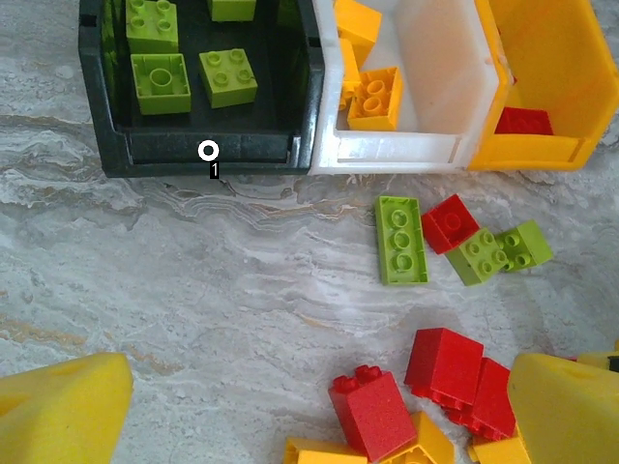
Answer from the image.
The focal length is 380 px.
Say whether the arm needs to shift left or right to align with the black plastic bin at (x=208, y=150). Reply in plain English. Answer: Left.
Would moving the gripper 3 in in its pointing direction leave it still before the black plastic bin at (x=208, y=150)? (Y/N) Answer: Y.
